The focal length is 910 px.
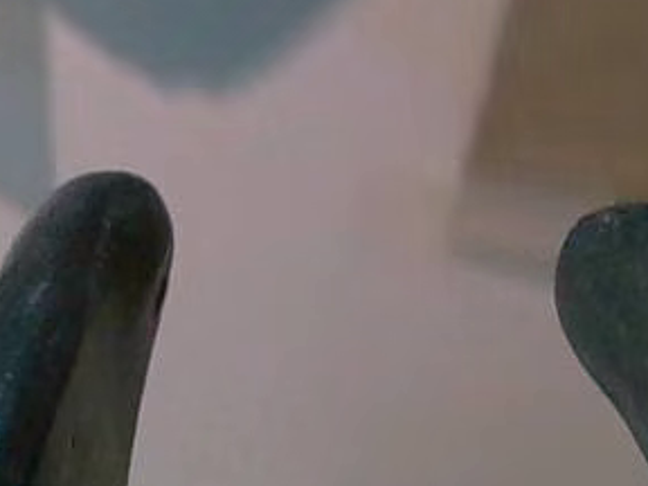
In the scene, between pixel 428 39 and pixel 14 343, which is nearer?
pixel 14 343

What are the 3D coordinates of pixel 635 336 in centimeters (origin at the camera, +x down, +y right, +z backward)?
(0.9, 3.2, -9.2)

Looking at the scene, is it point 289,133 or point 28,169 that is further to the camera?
point 28,169

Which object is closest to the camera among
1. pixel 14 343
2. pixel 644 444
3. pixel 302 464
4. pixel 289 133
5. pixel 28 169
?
pixel 14 343

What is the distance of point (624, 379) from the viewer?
0.316 feet

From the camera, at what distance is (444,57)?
0.266 m

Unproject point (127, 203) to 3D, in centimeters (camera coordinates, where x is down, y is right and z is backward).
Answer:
(-0.4, -2.0, -9.4)

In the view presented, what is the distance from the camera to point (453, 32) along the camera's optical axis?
0.853 ft

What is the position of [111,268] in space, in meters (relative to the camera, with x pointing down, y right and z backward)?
(0.002, -0.019, -0.083)

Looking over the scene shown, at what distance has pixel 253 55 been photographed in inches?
11.00

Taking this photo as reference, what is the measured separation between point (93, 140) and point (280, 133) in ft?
0.230

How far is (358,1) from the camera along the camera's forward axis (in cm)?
25.8

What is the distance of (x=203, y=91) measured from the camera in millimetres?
293

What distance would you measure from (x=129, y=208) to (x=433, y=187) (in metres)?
0.217

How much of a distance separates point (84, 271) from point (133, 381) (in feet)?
0.062

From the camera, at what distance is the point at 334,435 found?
1.363ft

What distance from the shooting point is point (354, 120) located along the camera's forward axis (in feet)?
0.951

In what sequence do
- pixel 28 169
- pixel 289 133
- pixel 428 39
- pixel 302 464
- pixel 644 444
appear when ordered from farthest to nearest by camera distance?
1. pixel 302 464
2. pixel 28 169
3. pixel 289 133
4. pixel 428 39
5. pixel 644 444

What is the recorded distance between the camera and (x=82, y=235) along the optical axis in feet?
0.272

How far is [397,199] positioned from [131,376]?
0.738ft

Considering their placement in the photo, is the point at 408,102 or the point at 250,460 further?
the point at 250,460

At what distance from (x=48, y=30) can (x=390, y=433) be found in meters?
0.225

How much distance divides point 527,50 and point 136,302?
0.185 m
